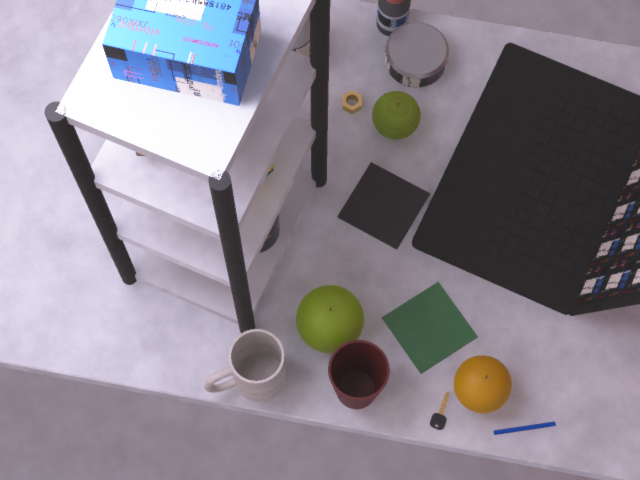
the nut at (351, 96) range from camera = 6 ft
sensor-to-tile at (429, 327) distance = 5 ft
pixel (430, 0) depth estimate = 9 ft
